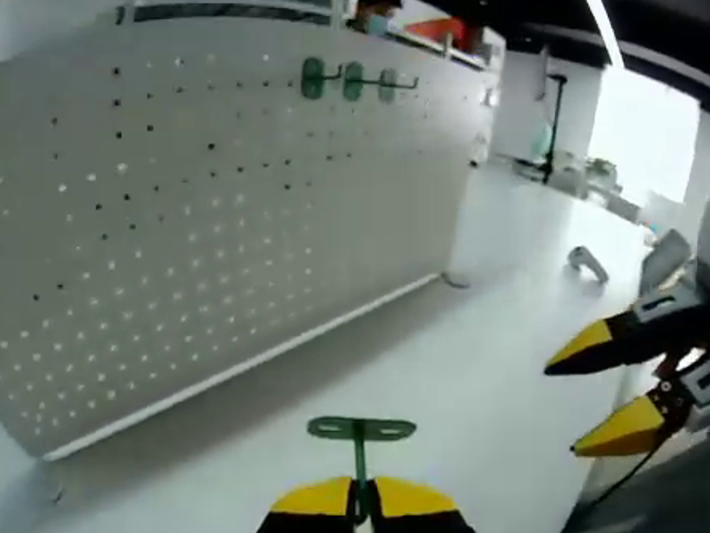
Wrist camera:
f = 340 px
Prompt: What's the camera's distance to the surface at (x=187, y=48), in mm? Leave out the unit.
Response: 205

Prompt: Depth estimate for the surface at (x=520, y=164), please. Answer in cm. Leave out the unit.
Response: 193.3

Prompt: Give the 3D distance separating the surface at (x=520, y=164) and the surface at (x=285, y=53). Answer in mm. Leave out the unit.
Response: 2062

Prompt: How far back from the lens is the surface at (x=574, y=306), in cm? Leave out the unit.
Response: 56.7

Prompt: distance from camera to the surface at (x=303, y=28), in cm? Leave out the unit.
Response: 26.1

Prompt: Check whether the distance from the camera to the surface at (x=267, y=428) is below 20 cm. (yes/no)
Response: no

